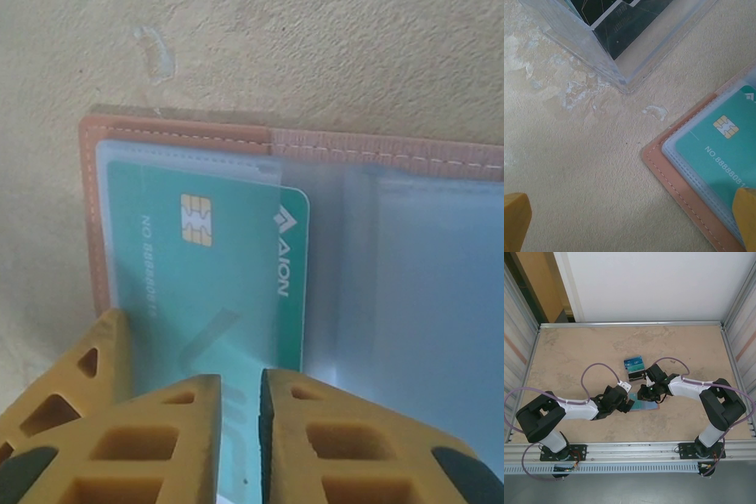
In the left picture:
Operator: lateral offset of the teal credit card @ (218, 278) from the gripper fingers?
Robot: left by 0.6 centimetres
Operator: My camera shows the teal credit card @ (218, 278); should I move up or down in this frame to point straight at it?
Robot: up
